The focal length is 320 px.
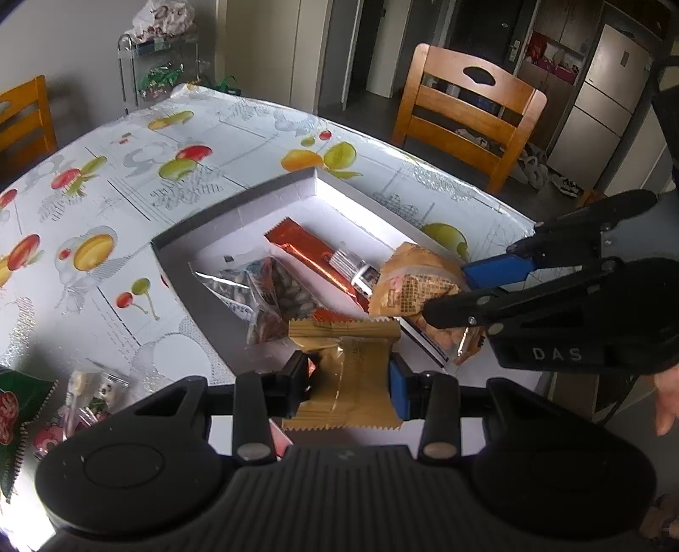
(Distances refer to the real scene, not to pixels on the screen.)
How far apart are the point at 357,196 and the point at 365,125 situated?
236.9 centimetres

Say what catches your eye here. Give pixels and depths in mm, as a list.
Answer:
- gold wafer packet (345,374): 132 mm

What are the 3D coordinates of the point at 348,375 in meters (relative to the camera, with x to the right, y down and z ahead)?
(0.002, 0.040, 0.132)

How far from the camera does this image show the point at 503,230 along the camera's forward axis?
1.092ft

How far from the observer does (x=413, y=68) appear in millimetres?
792

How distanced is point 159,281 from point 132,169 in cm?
23.1

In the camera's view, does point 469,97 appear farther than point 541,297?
Yes

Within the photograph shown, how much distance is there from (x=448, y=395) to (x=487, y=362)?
176 millimetres

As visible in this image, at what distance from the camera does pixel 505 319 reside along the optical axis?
0.113m

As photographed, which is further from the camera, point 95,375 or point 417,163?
point 417,163

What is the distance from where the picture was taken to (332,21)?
1.696 metres

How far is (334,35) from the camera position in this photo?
5.984ft

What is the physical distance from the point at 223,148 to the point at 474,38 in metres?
3.909

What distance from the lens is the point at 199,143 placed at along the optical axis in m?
0.405

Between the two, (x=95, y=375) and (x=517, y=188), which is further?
(x=517, y=188)

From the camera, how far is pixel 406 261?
192mm

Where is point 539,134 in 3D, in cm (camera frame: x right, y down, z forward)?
(207.4, -157.8, 259.1)

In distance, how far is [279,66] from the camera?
191.5 cm
